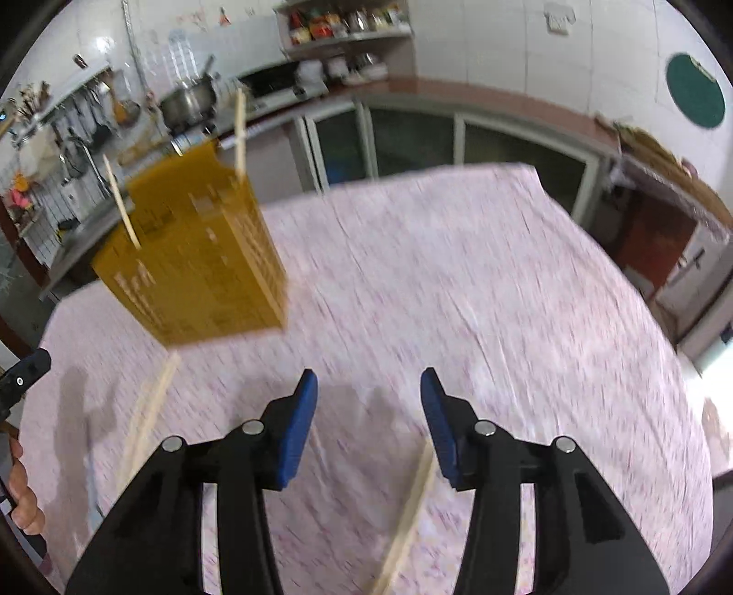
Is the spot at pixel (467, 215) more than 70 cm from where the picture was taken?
No.
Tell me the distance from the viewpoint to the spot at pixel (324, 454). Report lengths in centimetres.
About 17.4 cm.
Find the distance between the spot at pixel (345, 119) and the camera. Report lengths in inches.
About 42.9 in.
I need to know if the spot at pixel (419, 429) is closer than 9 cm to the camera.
No.
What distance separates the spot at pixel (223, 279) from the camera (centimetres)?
About 19.0 cm.
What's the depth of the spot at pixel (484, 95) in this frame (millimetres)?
About 856 mm.
